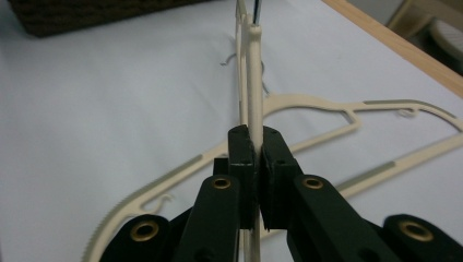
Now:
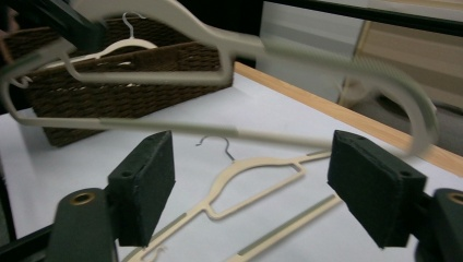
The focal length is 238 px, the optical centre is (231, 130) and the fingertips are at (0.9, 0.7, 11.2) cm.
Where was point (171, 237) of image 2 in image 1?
[180, 184]
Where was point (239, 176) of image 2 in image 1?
[274, 115]
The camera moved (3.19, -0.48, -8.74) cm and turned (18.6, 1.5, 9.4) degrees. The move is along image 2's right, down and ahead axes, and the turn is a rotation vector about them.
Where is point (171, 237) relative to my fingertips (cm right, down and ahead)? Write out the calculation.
In image 1: (180, 184)
Lens distortion: small
Without the rotation = (180, 184) rotated by (-18.6, -1.5, -9.4) degrees = (183, 286)
Disparity in y = 286 - 237 = 49 px
Pixels from centre = 286 - 130 = 156 px
Depth = (focal length * move down - pixels from centre * move ahead) / disparity = (238 * (-0.48) - 156 * (-8.74)) / 49 = (-114.24 - (-1363.44)) / 49 = 1249.2 / 49 = 25.5 cm
Right of the camera = (x - centre x) * depth / focal length = (171 - 231) * 25.5 / 238 = -6.4 cm
Down from the camera = (y - centre y) * depth / focal length = (237 - 130) * 25.5 / 238 = 11.5 cm
From the fingertips = (right, down, depth) - fingertips = (-6.4, 11.5, 25.5) - (0.9, 0.7, 11.2) = (-7.3, 10.8, 14.3) cm
Would the fingertips close on that exact spot? no
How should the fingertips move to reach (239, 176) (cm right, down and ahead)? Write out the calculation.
In image 1: (274, 115)
Lens distortion: small
Without the rotation = (274, 115) rotated by (-18.6, -1.5, -9.4) degrees = (272, 187)
Disparity in x = 272 - 239 = 33 px
Pixels from centre = 272 - 231 = 41 px
Depth = (focal length * move right - pixels from centre * move ahead) / disparity = (238 * 3.19 - 41 * (-8.74)) / 33 = (759.22 - (-358.34)) / 33 = 1117.56 / 33 = 33.9 cm
Right of the camera = (x - centre x) * depth / focal length = (239 - 231) * 33.9 / 238 = 1.1 cm
Down from the camera = (y - centre y) * depth / focal length = (176 - 130) * 33.9 / 238 = 6.6 cm
From the fingertips = (right, down, depth) - fingertips = (1.1, 6.6, 33.9) - (0.9, 0.7, 11.2) = (0.2, 5.9, 22.7) cm
Would the fingertips close on that exact spot? no
